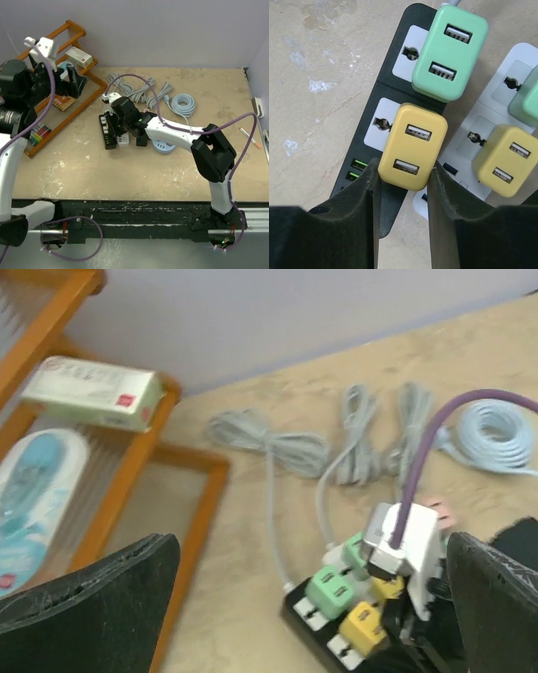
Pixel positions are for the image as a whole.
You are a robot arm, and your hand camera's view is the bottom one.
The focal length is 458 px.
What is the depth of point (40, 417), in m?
0.44
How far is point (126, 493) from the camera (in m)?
0.41
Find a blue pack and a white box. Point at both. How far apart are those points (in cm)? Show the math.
Blue pack: at (15, 505), depth ≈ 38.9 cm
White box: at (95, 393), depth ≈ 42.7 cm
Difference in the image plane ≈ 11.3 cm
Depth difference = 42.7 − 38.9 = 3.8 cm
Total distance = √(difference in the image plane² + depth difference²) = √(11.3² + 3.8²) = 11.9 cm
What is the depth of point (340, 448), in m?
0.66
